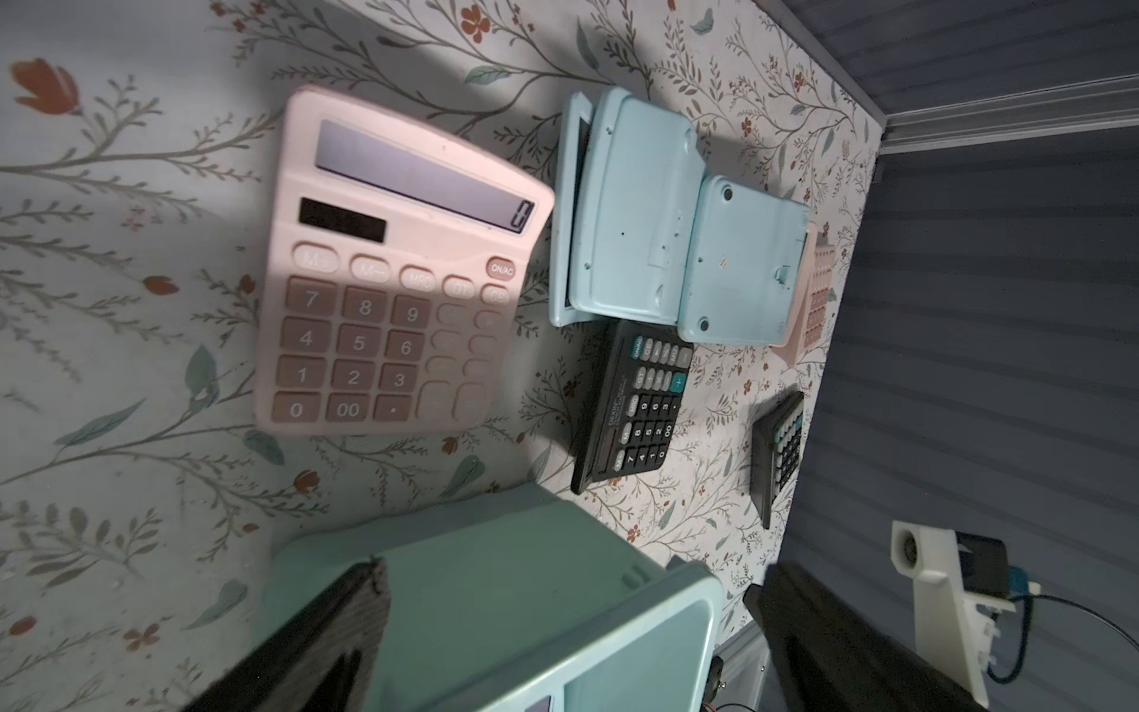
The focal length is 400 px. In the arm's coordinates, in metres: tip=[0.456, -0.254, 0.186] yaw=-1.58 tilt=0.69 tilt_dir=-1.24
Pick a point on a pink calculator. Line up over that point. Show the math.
Pink calculator: pixel (409, 221)
Where the gripper would land: (391, 397)
Gap right in the image ≈ 0.012 m
Gap up in the image ≈ 0.083 m
Image right, in the arm's axes = (cos(yaw), sin(yaw)) = (cos(-1.58), sin(-1.58)) = (-0.009, -1.000)
Image up, in the arm's axes = (-sin(yaw), cos(yaw)) = (1.000, -0.009)
Move = gap right · image right + gap up · image up = 0.012 · (-0.009, -1.000) + 0.083 · (1.000, -0.009) = (0.083, -0.013) m
Target = tip + move = (0.456, -0.254) + (0.083, -0.013) = (0.539, -0.267) m
Distance to move = √(0.083² + (-0.013)²) = 0.084 m
Lined up already (within 0.02 m)? 0.084 ≥ 0.02, so no
